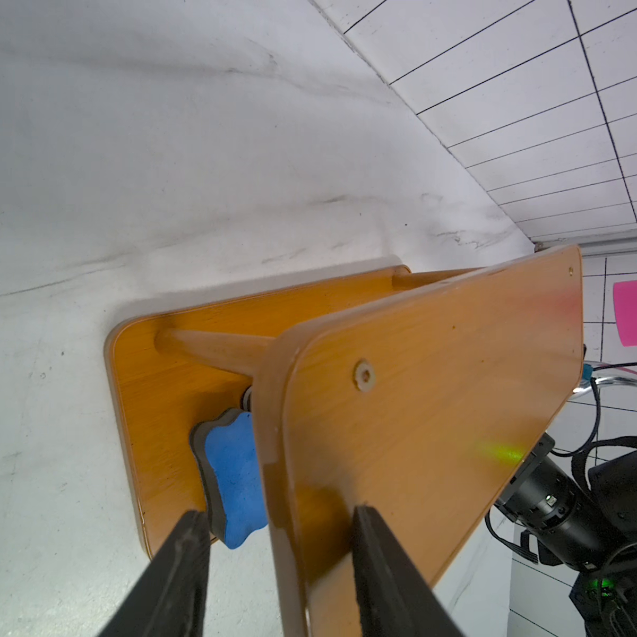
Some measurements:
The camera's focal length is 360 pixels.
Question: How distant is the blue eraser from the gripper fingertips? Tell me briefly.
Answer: Distance from the claw tips to the blue eraser is estimated at 11.6cm.

